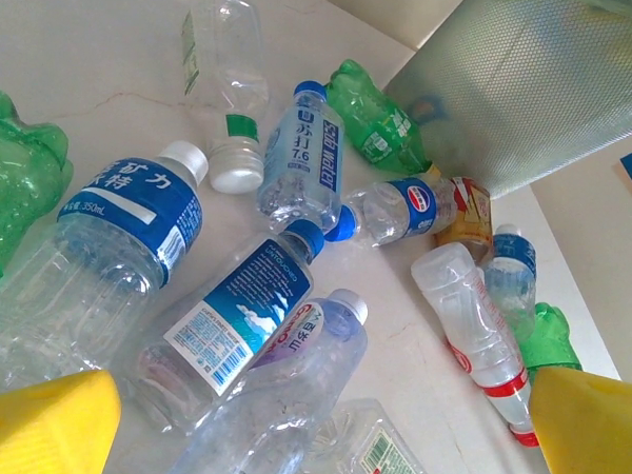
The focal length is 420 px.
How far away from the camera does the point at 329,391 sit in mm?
220

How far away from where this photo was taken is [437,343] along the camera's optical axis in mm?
391

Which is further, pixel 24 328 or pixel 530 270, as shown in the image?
pixel 530 270

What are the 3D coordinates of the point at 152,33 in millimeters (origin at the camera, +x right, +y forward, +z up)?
(-139, 350, 174)

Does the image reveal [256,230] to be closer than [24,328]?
No

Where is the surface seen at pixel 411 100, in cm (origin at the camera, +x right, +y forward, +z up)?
(11.1, 48.1, 15.9)

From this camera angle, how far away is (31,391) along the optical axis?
8.1 cm

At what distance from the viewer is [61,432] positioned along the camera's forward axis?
0.249 feet

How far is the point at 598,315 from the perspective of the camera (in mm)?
705

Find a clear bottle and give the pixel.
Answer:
[279,400]

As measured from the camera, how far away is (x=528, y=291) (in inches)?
17.09

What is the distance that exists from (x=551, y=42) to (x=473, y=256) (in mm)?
208

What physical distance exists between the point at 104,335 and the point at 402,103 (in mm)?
422

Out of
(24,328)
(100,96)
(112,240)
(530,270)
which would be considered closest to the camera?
(24,328)

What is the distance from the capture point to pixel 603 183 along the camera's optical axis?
2.388 feet

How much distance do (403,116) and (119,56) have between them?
26.6 cm

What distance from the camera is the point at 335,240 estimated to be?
0.343 m

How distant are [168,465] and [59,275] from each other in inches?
4.52
